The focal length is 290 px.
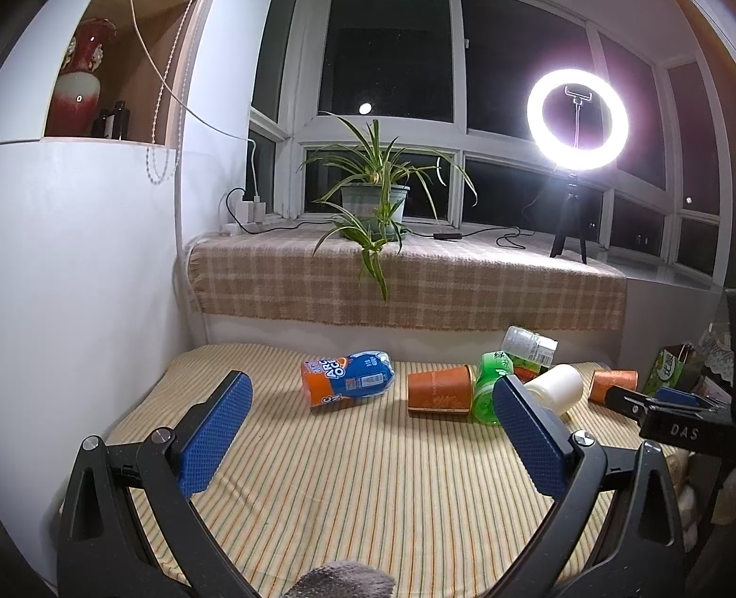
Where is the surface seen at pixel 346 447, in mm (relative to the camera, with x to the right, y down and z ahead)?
(-26, 182, 321)

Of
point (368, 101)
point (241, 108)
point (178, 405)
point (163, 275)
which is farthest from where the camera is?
point (368, 101)

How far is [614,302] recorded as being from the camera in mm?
476

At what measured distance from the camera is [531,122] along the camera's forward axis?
0.533 meters

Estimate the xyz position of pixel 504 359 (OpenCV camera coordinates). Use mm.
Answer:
(213, 96, 411)

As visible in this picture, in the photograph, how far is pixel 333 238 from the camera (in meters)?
0.570

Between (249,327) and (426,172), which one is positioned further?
(426,172)

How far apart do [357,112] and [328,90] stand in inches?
7.05

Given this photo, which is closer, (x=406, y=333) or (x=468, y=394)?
(x=468, y=394)

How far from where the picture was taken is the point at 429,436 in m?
0.343

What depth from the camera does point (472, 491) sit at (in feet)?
0.822

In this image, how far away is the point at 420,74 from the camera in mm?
989

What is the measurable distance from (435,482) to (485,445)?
91mm

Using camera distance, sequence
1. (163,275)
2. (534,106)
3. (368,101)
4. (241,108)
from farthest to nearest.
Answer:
(368,101) → (241,108) → (534,106) → (163,275)

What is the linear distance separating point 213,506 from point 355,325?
38.0cm

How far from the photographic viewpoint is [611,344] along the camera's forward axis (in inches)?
20.40

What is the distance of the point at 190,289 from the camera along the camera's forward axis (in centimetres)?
50.8

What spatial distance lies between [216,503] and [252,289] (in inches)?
14.97

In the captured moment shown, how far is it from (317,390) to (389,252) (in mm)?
253

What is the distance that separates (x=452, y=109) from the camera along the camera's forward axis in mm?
1025

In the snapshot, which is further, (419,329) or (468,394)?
(419,329)

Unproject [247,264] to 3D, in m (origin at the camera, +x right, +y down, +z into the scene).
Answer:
(-0.219, -0.062, 0.495)

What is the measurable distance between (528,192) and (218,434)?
1.453 metres
